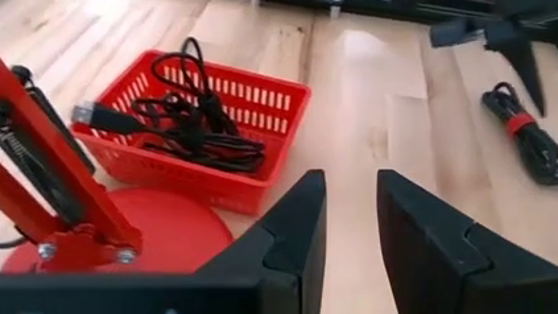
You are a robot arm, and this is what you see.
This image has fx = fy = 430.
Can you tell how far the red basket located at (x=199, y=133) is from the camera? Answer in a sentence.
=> The red basket located at (x=199, y=133) is at a depth of 12.6 in.
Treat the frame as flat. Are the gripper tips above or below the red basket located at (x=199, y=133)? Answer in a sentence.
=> The gripper tips appear below the red basket located at (x=199, y=133) in the frame.
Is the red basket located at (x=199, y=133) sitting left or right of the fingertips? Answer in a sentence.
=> Aligning the TCP with the red basket located at (x=199, y=133) requires a shift to the left.
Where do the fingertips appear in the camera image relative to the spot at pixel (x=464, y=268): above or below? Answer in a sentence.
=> In the camera image, the fingertips are above the spot at pixel (x=464, y=268).
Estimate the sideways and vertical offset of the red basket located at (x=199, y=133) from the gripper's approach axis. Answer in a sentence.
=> The alignment correction needed for the red basket located at (x=199, y=133) in the gripper's own frame is 3.8 in left and 2.6 in down.
